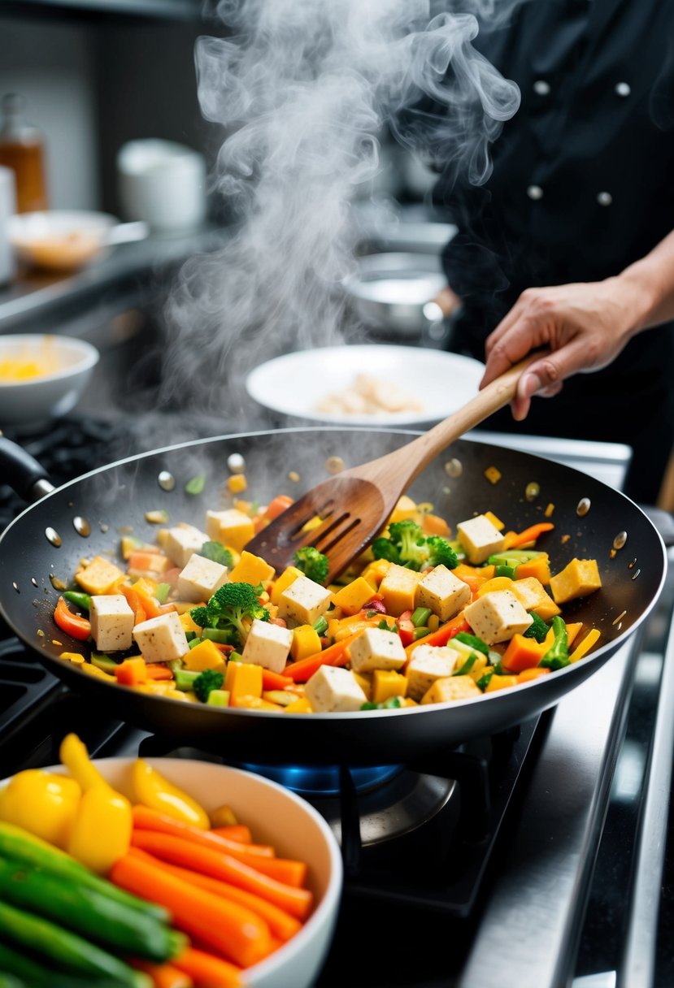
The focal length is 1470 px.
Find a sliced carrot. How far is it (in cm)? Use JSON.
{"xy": [224, 869], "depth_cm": 65.3}
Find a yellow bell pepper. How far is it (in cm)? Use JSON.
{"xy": [96, 812], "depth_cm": 65.4}
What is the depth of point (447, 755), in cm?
72.5
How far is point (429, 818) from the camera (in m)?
0.752
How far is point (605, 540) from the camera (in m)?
0.907
